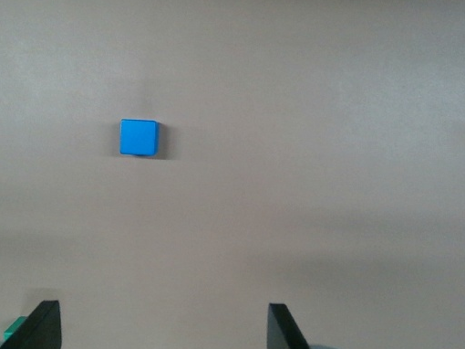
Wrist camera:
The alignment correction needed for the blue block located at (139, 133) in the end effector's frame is 2.3 inches to the left and 3.5 inches up.
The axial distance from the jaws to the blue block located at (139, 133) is 13.4 inches.
